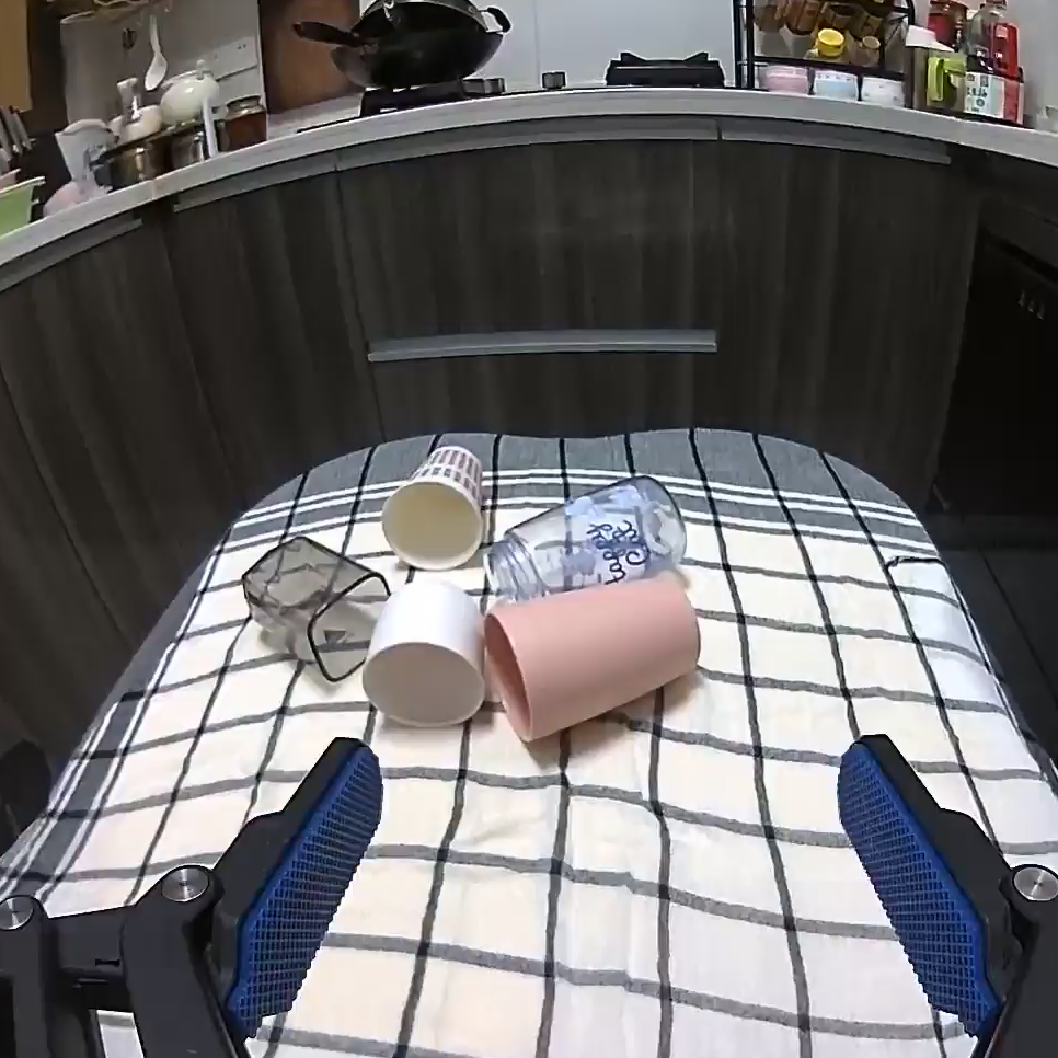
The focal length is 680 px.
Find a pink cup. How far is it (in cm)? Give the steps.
Location: (572, 654)
Edge pixels: (575, 591), (613, 707)
Size in the image = √((613 − 575)² + (707 − 591)²) = 122 px
Real size ≈ 6.5 cm
Distance from the camera = focal length × real size ÷ size in the image = 680 × 6.5 ÷ 122 = 36.2 cm
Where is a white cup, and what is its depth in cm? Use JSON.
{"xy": [425, 654], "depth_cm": 34.5}
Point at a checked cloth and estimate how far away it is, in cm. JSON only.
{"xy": [608, 986], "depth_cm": 25.3}
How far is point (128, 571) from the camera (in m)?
0.963
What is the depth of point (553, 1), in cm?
110.3
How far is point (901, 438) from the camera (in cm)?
111.0
